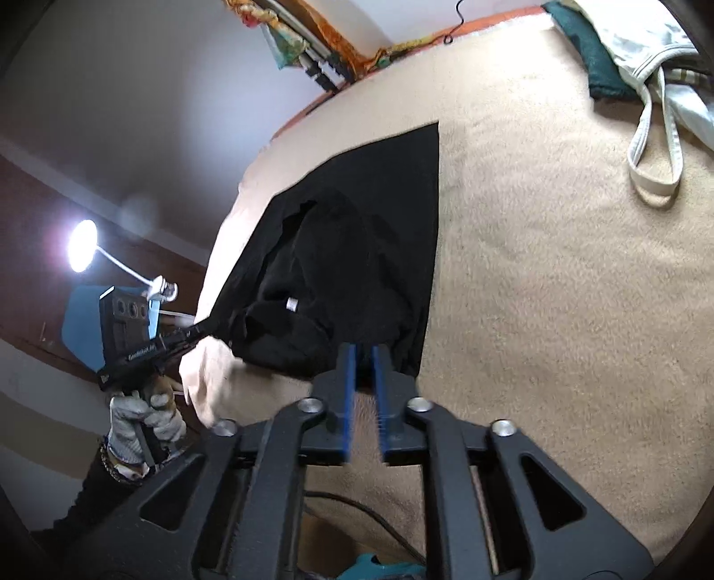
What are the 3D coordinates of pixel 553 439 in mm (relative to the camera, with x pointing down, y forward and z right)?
(66, 78, 81)

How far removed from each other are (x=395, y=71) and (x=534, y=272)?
353 millimetres

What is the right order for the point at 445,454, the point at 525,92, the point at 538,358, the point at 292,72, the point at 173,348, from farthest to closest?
the point at 292,72, the point at 173,348, the point at 525,92, the point at 538,358, the point at 445,454

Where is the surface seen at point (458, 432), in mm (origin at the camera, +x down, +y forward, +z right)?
(40, 61, 26)

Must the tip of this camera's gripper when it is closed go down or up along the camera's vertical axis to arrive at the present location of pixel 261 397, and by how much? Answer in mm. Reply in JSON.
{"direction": "down", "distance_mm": 67}

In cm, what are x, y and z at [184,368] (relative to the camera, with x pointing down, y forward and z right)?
(15.0, 38.3, -29.6)

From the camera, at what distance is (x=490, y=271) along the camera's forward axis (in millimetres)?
127

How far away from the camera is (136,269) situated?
1228 mm

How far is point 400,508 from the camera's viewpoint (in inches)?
4.16

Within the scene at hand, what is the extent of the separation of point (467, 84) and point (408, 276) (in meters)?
0.199

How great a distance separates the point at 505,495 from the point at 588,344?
0.079m

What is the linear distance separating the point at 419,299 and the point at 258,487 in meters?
0.123

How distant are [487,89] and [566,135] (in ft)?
0.320

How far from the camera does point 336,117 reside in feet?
1.165

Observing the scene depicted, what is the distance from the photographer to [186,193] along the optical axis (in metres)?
0.956

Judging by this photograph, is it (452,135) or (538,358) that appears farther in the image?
(452,135)

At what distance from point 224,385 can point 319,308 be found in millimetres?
177

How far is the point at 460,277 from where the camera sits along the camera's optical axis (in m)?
0.137

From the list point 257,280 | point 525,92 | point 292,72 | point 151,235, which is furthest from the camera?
point 151,235

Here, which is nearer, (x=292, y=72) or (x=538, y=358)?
(x=538, y=358)

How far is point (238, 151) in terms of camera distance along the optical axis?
70.7cm

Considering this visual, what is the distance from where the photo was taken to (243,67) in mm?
418

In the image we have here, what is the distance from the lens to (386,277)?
165 mm

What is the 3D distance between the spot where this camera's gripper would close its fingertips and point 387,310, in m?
0.036

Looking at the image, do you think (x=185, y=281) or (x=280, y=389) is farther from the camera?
(x=185, y=281)

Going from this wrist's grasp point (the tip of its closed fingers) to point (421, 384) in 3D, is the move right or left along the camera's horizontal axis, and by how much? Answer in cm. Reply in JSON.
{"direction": "right", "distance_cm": 3.0}

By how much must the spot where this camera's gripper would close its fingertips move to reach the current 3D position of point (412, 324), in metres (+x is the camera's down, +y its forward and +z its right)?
(-0.013, 0.015, 0.028)
